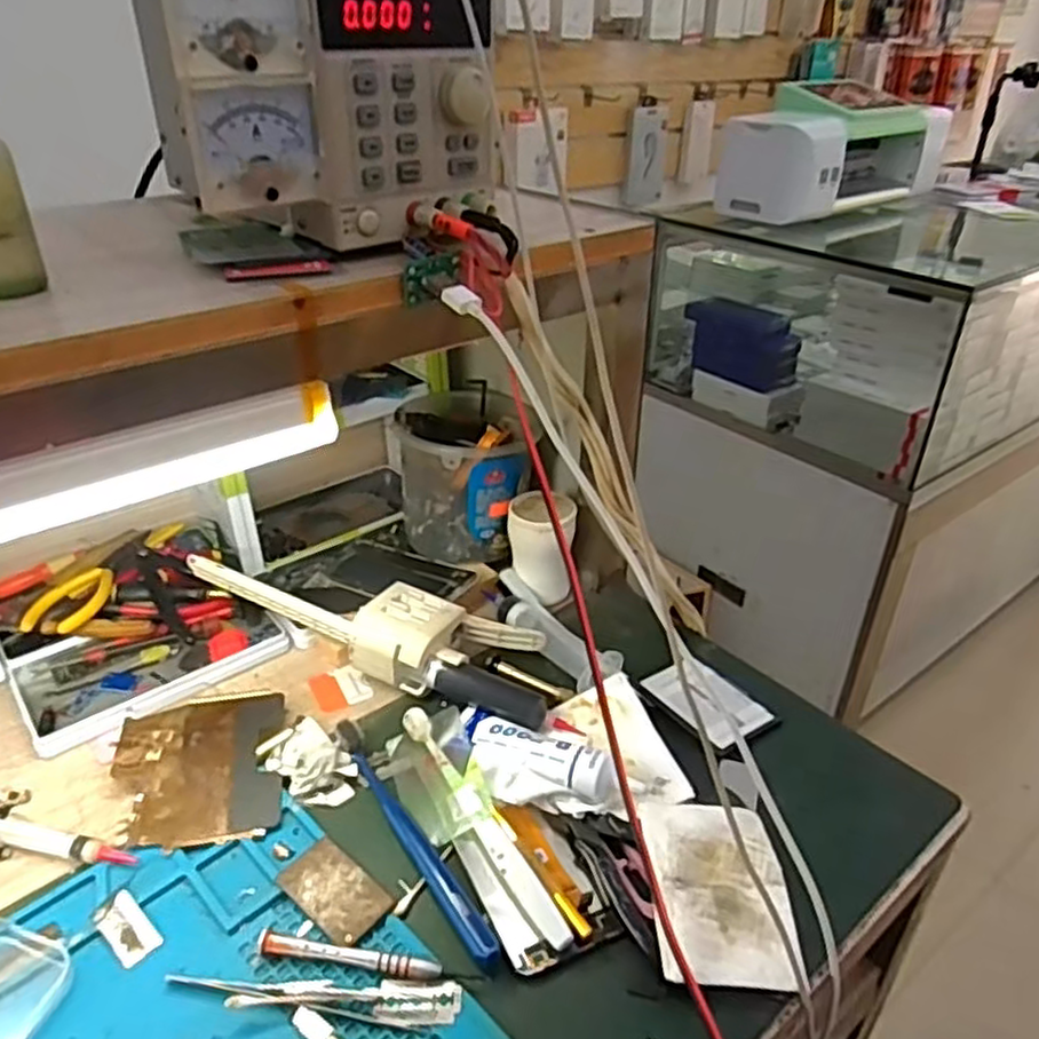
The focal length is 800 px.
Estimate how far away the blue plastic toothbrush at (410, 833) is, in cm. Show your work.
Edge pixels: (341, 726), (496, 967)
Actual span across the view ≈ 16.9 cm
Span in pixels = √((496 - 341)² + (967 - 726)²) = 287 px
Depth = focal length × actual span / span in pixels = 800 × 16.9 / 287 = 47.1 cm
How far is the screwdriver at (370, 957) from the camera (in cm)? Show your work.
Edge pixels: (258, 941), (460, 976)
Actual span across the view ≈ 10.5 cm
Span in pixels = √((460 - 258)² + (976 - 941)²) = 205 px
Depth = focal length × actual span / span in pixels = 800 × 10.5 / 205 = 41.0 cm
